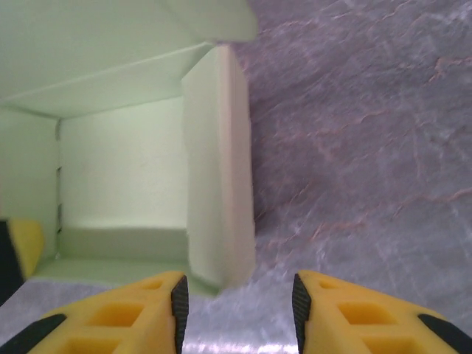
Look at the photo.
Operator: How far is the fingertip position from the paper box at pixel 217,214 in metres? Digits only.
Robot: 0.038
